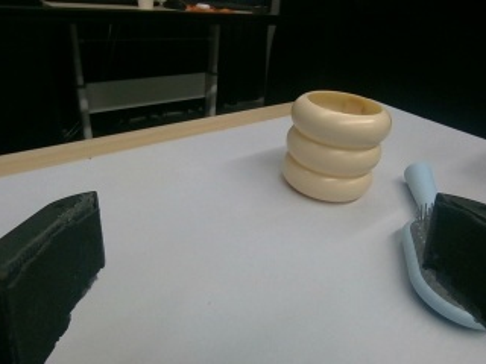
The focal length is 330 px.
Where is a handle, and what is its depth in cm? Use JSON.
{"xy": [418, 173], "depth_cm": 38.6}
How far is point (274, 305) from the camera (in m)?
0.241
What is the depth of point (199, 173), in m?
0.390
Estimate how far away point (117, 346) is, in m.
0.205
